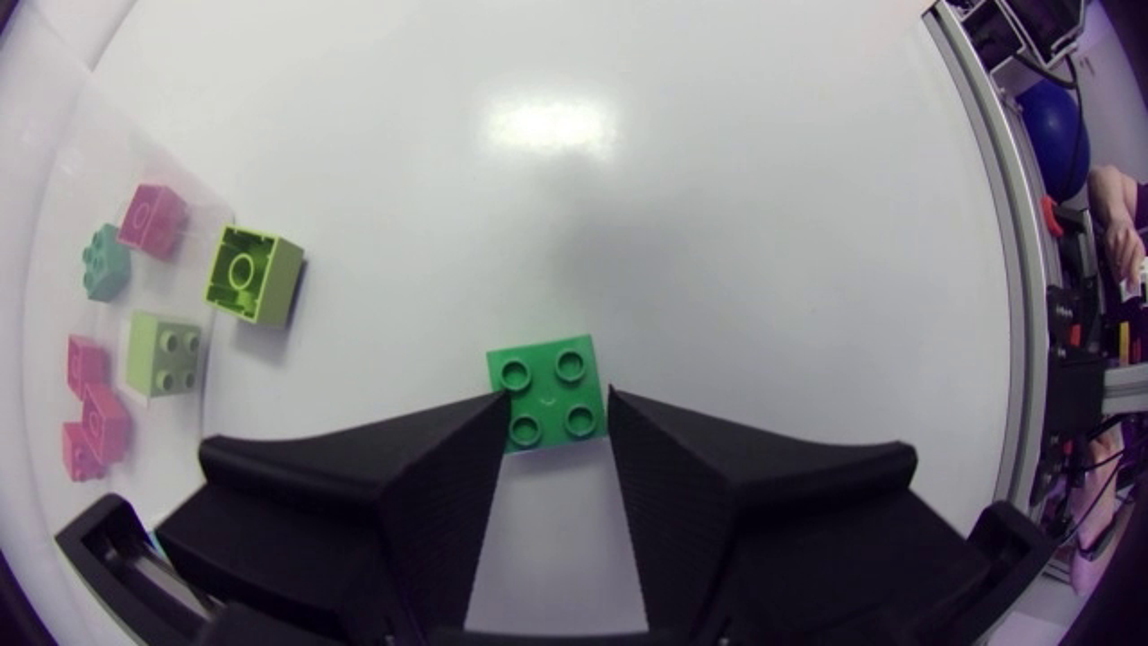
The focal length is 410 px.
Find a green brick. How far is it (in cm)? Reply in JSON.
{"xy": [547, 370], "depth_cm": 11.3}
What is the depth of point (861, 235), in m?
0.151
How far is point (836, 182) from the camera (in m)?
0.154
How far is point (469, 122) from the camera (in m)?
0.148
